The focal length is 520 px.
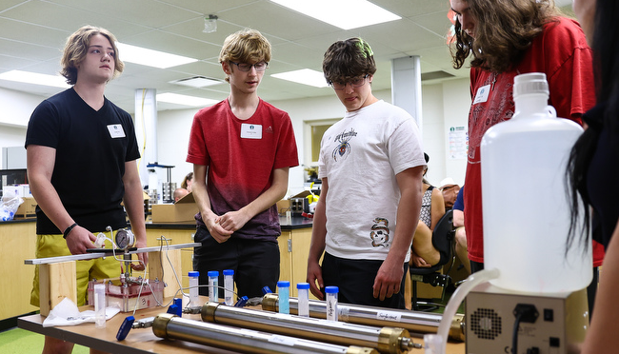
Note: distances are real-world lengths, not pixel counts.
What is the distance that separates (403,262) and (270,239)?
0.49 m

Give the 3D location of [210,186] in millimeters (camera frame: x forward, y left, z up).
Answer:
(1787, 334, -34)

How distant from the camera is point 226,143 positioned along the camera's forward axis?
5.80 feet

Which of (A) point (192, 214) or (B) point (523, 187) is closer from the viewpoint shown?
(B) point (523, 187)

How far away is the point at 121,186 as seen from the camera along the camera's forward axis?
1.86 metres

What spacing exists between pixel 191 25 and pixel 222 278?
150 inches

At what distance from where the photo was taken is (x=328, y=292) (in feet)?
3.49

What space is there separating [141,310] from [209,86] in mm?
6576

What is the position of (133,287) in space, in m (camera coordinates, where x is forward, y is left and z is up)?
(1.32, 0.44, -0.28)

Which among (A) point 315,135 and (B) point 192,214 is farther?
(A) point 315,135

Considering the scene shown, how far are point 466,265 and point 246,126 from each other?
2842mm

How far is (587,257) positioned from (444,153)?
7.26 meters

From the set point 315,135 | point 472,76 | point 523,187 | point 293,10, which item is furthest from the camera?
point 315,135

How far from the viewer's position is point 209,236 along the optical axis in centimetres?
170

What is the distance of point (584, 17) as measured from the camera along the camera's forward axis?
0.68 meters

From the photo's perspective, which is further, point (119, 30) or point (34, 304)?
point (119, 30)

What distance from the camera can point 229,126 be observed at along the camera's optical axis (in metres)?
1.77

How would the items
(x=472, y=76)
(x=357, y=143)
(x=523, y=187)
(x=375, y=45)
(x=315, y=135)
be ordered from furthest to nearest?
(x=315, y=135) → (x=375, y=45) → (x=357, y=143) → (x=472, y=76) → (x=523, y=187)

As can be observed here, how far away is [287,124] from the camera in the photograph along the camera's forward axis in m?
1.86

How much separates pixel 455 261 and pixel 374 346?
148 inches

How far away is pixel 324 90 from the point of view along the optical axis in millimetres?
8289

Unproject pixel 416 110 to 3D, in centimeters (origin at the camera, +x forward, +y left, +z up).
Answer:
(634, -131, 81)

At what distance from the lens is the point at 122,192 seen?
1.87m
